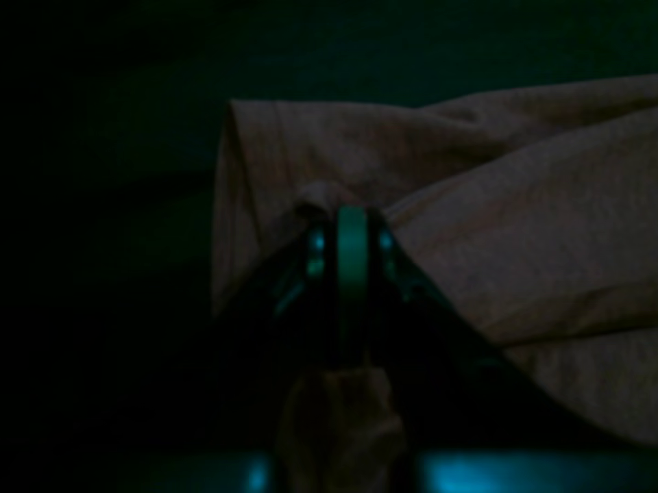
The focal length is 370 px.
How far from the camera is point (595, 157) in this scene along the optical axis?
160 mm

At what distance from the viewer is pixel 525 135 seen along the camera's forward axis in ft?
0.528

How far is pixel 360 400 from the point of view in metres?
0.155

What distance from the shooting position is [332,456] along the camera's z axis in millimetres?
158

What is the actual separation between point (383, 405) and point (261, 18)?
0.164 metres

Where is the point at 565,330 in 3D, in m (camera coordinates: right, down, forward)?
(0.109, 0.039, 0.167)

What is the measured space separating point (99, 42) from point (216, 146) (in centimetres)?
5.6

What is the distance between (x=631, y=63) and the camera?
0.168 m

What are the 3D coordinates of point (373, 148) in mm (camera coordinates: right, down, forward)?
(18, -39, 150)

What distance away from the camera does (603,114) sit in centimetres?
16.5

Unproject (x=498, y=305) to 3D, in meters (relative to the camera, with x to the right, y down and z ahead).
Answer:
(0.070, 0.024, 0.151)

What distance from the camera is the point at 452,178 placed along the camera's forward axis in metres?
0.153

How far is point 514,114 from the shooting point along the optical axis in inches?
6.29

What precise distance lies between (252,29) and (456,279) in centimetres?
12.8

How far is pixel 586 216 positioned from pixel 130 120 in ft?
0.635

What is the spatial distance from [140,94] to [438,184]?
4.76 inches

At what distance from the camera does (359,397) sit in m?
0.155

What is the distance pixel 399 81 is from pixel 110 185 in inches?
4.83
